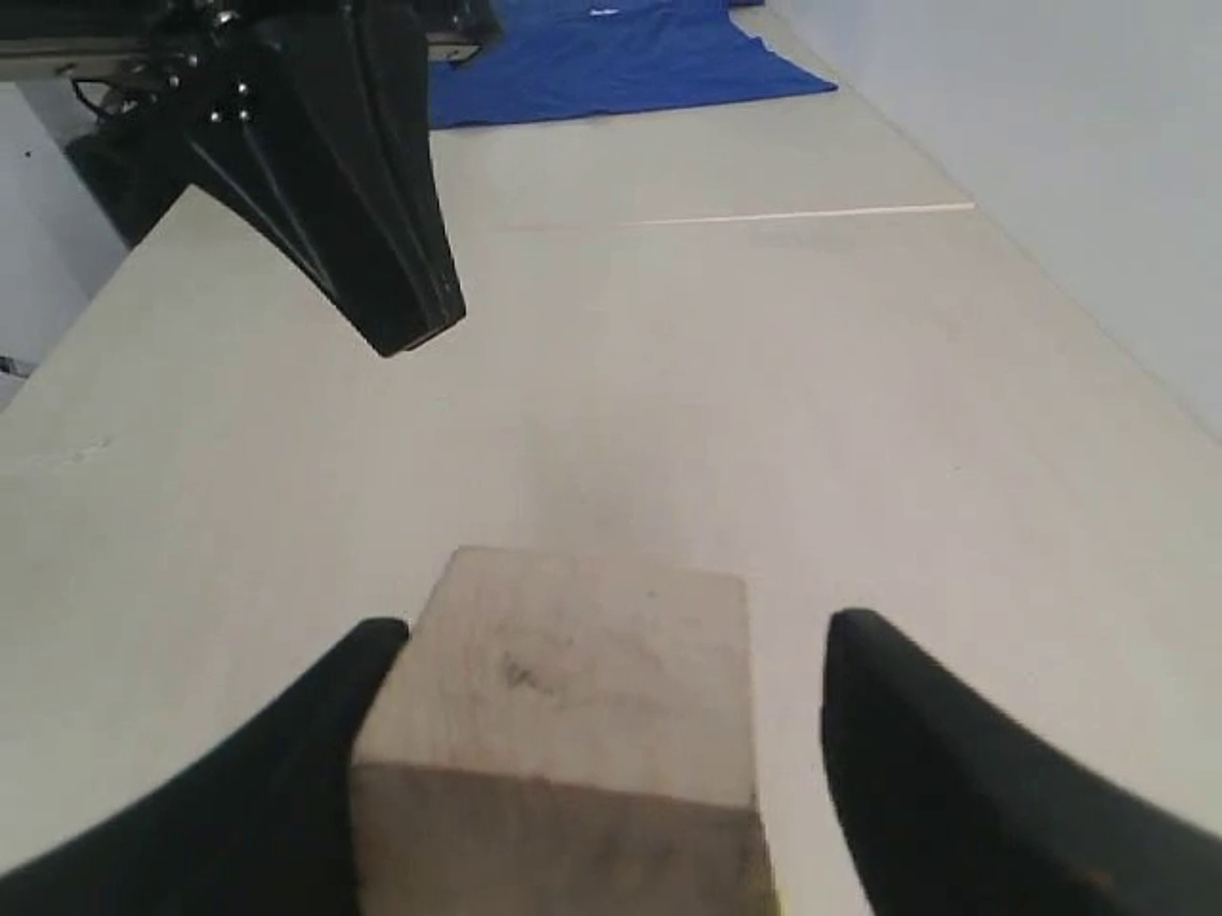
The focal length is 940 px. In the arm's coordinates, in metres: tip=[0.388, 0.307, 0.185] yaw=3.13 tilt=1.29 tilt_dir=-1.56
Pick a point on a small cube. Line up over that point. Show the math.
Small cube: at (575, 689)
Spot straight below the gripper: (620, 685)
Gap right in the picture: about -0.004 m
Gap up in the picture: about -0.014 m
Picture right, in the arm's axes = (cos(yaw), sin(yaw)) = (cos(3.13), sin(3.13)) = (-1.000, 0.012)
Picture up, in the arm's axes = (-sin(yaw), cos(yaw)) = (-0.012, -1.000)
Move = gap right * picture right + gap up * picture up = -0.004 * (-1.000, 0.012) + (-0.014) * (-0.012, -1.000) = (0.004, 0.014) m
New position = tip + move = (0.388, 0.307) + (0.004, 0.014) = (0.392, 0.321) m
Distance to move = sqrt(0.004^2 + 0.014^2) = 0.015 m
Already lined up (within 0.02 m)? 0.015 < 0.02, so yes
